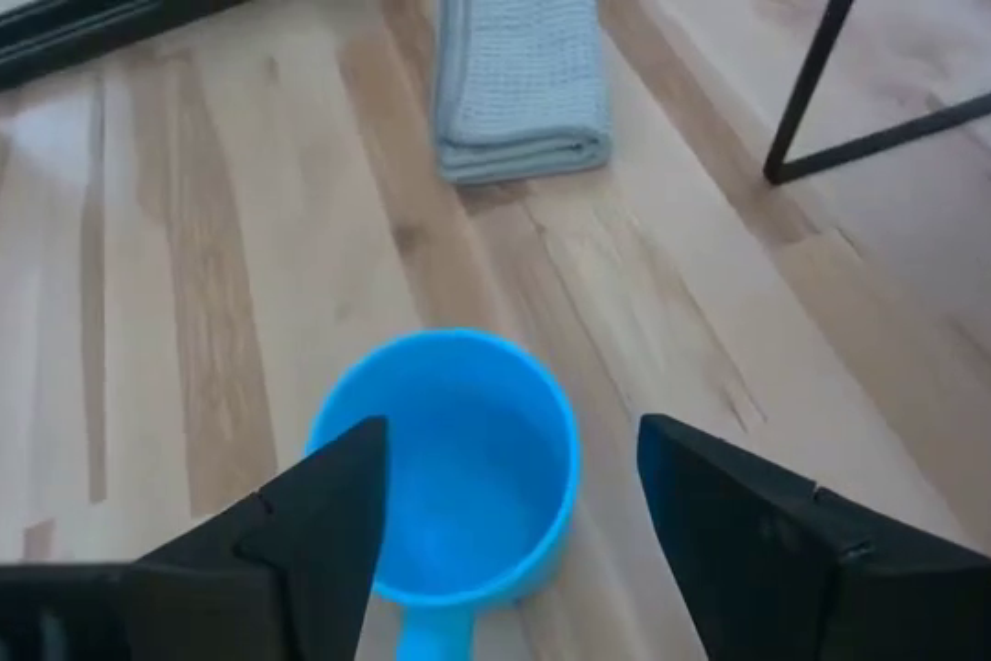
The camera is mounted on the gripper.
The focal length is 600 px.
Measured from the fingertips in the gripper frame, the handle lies 16 mm left, 89 mm down and 41 mm forward.
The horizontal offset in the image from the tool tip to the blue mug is 4 mm left.
